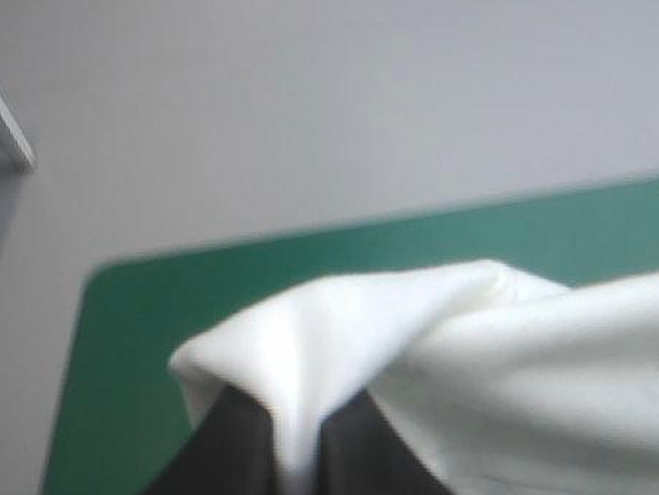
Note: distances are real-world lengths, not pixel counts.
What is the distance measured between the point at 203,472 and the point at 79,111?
2.621m

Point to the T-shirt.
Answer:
(385, 331)

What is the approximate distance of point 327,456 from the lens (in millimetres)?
85

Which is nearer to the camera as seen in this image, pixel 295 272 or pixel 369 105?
pixel 295 272

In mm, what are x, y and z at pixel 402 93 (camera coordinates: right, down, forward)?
(217, -457, 2120)

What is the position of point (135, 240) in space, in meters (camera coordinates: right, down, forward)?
(-0.553, -0.021, 2.026)

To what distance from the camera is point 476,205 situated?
30.09 inches

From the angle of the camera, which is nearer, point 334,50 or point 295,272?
point 295,272

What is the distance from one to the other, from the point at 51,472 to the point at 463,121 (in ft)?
5.112

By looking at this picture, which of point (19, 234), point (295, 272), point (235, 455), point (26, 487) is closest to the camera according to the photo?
point (235, 455)

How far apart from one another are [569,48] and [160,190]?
125.9 centimetres

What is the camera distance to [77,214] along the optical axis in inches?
85.04

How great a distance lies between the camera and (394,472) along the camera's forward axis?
8.1 cm

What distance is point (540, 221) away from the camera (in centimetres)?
73.7

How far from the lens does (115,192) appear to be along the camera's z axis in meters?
2.180

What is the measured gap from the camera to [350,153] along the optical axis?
201.1 cm

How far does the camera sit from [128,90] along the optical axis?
2506 mm

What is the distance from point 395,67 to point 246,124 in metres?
0.496
